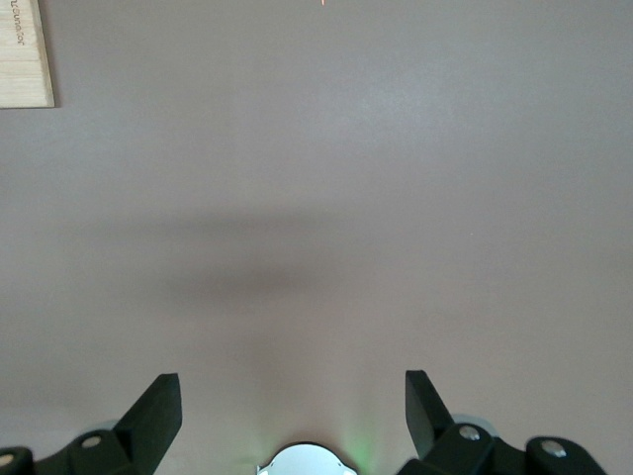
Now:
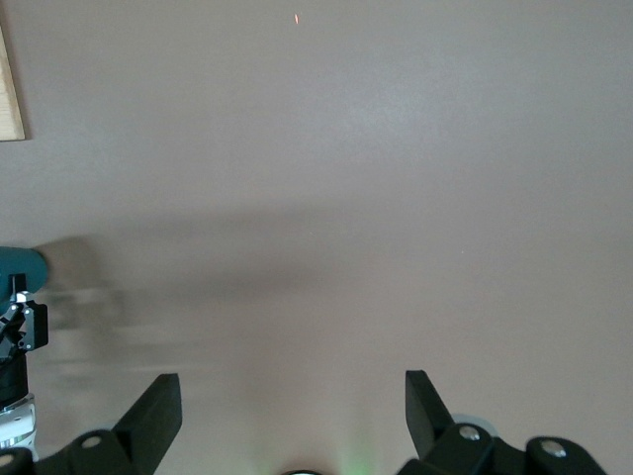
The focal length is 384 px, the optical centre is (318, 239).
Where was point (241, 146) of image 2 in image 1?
[263, 123]
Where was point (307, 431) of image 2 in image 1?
[312, 404]
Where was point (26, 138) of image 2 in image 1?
[55, 105]
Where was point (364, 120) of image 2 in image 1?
[383, 102]
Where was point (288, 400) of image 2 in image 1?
[295, 373]
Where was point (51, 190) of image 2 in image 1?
[77, 157]
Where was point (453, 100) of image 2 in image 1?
[470, 87]
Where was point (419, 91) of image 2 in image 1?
[438, 77]
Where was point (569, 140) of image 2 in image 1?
[579, 130]
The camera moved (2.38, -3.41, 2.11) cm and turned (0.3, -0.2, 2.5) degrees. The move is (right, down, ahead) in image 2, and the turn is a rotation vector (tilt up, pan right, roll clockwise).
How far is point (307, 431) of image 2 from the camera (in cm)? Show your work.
Match in image 1: (312, 404)
Lens distortion: small
Without the rotation = (312, 404) rotated by (-0.3, 0.2, -2.5) degrees = (321, 406)
Parallax in y = 406 - 431 = -25 px
Pixels from centre = 406 - 239 = 167 px
Depth = (focal length * move down - pixels from centre * move ahead) / parallax = (384 * (-3.41) - 167 * 2.11) / (-25) = (-1309.44 - 352.37) / (-25) = -1661.81 / (-25) = 66.5 cm
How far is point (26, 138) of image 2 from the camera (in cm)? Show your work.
Match in image 1: (55, 105)
Lens distortion: small
Without the rotation = (55, 105) rotated by (-0.3, 0.2, -2.5) degrees = (52, 119)
Parallax in x = 52 - 26 = 26 px
Pixels from centre = 52 - 318 = -266 px
Depth = (focal length * move right - pixels from centre * move ahead) / parallax = (384 * 2.38 - (-266) * 2.11) / 26 = (913.92 - (-561.26)) / 26 = 1475.18 / 26 = 56.7 cm
